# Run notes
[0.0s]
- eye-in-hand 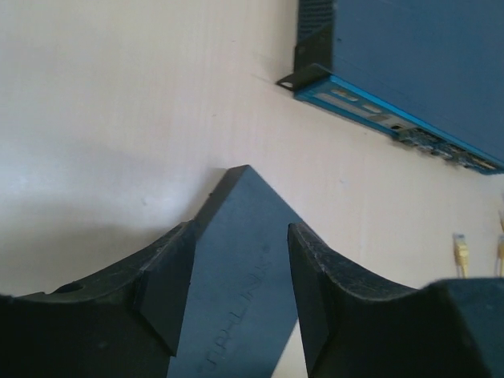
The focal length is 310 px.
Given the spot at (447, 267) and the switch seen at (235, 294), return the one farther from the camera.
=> spot at (447, 267)
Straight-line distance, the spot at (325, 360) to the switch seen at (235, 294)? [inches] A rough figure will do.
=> 5
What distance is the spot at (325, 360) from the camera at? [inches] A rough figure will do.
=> 3
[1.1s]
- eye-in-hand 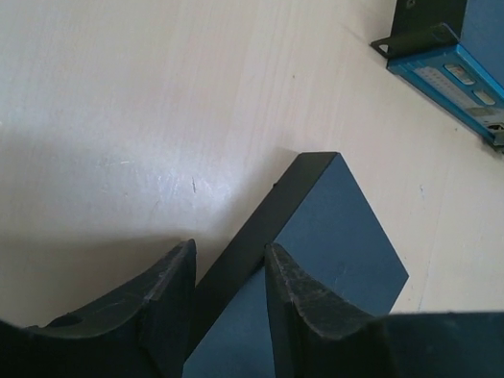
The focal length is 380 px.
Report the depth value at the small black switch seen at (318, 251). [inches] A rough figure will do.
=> 7
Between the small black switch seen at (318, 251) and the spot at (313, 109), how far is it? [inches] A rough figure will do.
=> 3
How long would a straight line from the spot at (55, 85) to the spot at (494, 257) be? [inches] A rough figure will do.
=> 15
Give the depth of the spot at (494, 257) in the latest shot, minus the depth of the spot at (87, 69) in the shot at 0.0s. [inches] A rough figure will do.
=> 7
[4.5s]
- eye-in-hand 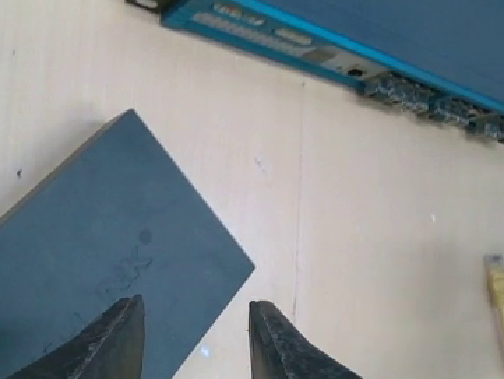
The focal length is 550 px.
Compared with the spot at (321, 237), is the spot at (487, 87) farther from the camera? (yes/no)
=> Yes
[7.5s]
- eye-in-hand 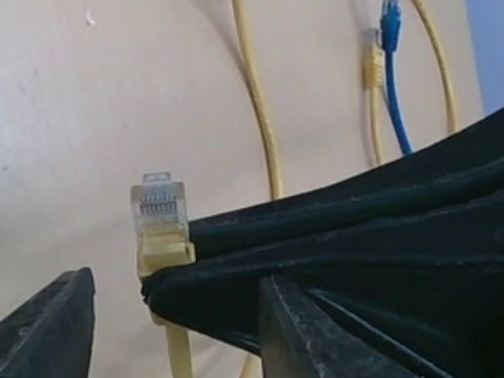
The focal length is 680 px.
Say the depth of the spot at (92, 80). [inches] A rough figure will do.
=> 12
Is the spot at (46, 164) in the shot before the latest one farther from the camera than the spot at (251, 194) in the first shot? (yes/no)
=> Yes
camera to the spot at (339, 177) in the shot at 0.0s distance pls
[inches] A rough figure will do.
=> 11
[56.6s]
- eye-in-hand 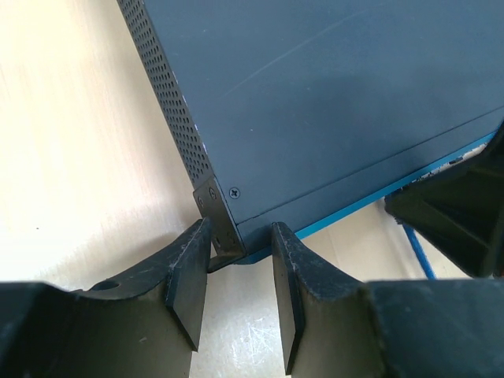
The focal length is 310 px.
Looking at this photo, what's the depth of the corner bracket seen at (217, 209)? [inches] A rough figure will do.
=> 6
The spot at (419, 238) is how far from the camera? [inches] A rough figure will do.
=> 10
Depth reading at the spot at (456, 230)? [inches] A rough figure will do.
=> 7
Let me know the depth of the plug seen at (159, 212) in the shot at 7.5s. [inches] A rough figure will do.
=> 6
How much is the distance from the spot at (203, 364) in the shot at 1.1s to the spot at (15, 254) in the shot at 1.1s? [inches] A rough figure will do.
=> 3
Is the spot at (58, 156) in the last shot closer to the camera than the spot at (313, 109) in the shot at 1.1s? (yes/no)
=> Yes
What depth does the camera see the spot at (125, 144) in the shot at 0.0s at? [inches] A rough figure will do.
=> 7
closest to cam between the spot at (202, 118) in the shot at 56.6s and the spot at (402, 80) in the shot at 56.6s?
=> spot at (202, 118) in the shot at 56.6s
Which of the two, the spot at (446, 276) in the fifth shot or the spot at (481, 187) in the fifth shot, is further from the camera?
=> spot at (446, 276) in the fifth shot
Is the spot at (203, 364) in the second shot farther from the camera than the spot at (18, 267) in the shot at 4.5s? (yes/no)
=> No
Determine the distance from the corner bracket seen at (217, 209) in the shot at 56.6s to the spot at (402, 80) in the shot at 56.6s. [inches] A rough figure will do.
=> 6
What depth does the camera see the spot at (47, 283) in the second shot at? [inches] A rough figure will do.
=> 5
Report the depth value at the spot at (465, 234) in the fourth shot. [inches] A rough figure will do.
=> 5
